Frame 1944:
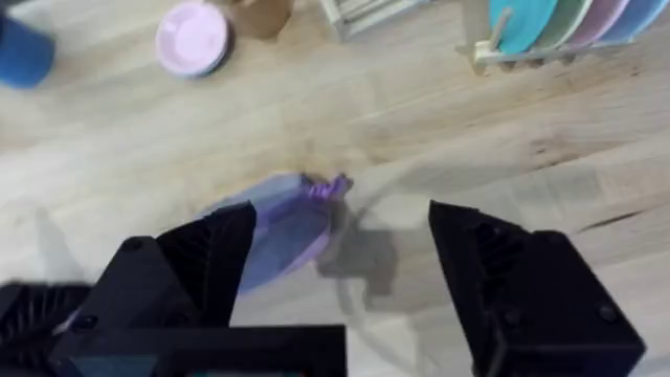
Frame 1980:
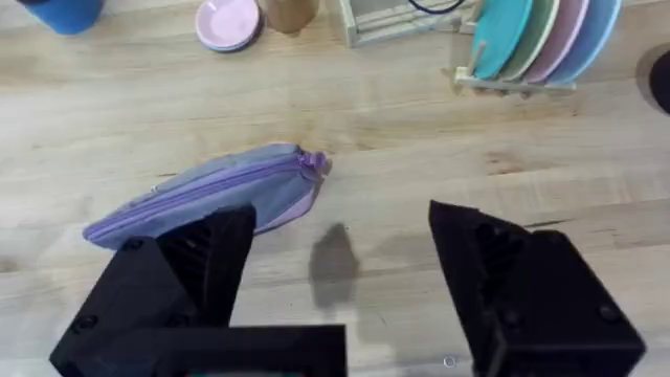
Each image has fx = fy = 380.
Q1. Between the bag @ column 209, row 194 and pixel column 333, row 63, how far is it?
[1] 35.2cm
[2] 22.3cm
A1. 2

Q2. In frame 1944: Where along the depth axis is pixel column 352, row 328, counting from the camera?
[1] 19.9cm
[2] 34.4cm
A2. 2

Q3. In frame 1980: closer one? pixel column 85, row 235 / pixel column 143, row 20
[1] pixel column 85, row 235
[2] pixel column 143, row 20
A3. 1

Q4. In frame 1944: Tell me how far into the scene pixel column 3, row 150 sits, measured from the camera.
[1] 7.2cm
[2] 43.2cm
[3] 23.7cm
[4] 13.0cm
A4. 2

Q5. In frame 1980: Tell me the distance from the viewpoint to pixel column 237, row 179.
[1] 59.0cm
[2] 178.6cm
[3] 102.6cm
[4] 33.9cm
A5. 4

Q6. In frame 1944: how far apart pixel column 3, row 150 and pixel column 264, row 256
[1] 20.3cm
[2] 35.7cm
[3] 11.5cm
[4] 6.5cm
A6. 2

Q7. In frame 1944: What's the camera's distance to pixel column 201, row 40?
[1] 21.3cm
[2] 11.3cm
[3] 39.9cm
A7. 3

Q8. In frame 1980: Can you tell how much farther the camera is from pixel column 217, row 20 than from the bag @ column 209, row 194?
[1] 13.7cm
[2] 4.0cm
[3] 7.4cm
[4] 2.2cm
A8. 1

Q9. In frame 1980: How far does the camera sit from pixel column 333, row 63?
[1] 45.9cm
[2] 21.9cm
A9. 1

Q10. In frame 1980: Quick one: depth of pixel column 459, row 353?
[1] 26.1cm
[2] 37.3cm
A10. 2

